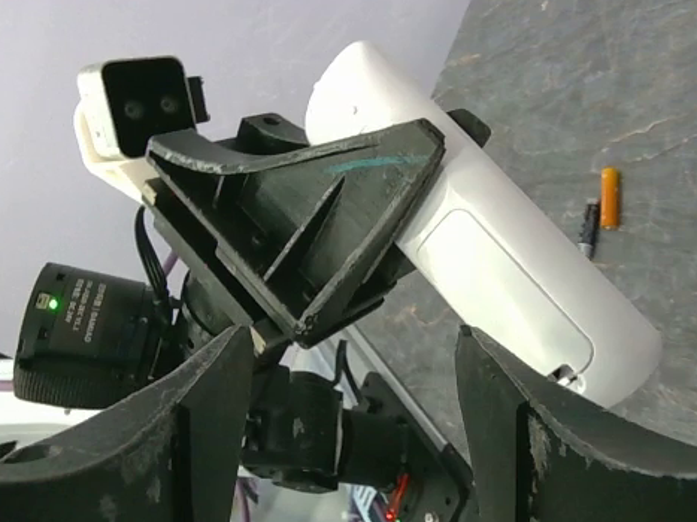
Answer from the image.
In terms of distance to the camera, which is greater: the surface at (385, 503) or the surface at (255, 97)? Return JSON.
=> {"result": "surface at (255, 97)"}
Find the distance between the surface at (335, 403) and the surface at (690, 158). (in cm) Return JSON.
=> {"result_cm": 31}
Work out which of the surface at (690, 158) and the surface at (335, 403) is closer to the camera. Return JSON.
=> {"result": "surface at (690, 158)"}
